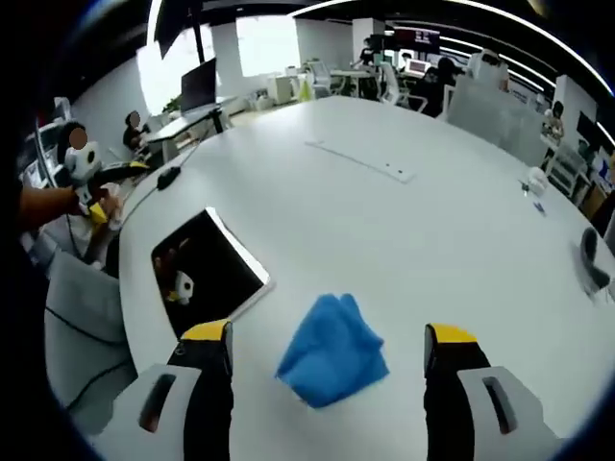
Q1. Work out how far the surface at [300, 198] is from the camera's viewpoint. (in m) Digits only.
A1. 0.353

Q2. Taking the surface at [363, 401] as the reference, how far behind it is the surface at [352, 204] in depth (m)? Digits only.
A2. 0.187

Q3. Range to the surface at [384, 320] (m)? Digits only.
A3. 0.205

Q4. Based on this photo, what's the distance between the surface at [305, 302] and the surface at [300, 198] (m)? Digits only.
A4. 0.191

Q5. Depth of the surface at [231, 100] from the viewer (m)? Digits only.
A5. 1.805

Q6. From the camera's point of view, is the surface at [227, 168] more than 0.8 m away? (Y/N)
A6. N

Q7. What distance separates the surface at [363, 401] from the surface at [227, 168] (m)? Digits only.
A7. 0.545

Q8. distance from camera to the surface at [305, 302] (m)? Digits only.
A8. 0.229

